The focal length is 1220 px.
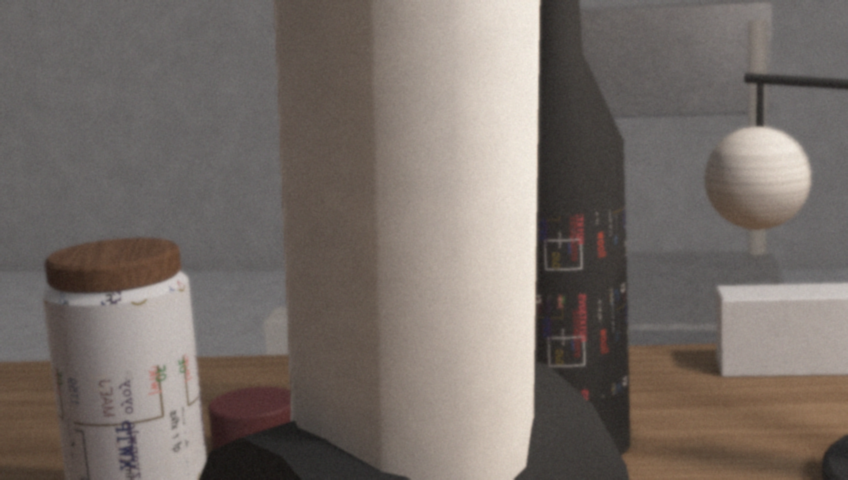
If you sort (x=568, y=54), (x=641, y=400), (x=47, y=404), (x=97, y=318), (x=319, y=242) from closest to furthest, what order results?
(x=319, y=242)
(x=97, y=318)
(x=568, y=54)
(x=641, y=400)
(x=47, y=404)

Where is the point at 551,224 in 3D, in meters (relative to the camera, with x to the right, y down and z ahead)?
(0.072, -0.009, 0.687)

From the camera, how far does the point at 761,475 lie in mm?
690

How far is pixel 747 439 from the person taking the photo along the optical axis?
0.743 metres

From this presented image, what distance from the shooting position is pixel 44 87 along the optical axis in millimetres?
4025

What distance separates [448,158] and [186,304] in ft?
1.179

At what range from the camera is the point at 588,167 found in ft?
2.235

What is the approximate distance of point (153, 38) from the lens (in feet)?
12.815

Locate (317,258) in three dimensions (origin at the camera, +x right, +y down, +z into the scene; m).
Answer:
(-0.031, 0.005, 0.358)

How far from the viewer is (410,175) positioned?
13.44 inches

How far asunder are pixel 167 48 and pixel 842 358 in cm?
332.8

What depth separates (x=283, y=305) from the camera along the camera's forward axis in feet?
11.676

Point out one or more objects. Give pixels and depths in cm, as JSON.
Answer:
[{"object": "ball", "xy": [757, 178], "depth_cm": 64.6}]

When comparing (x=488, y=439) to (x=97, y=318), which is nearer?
(x=488, y=439)

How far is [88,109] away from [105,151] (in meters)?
0.146

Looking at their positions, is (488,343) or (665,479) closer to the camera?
(488,343)

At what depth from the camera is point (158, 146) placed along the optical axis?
3984 mm

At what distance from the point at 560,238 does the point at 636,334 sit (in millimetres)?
917
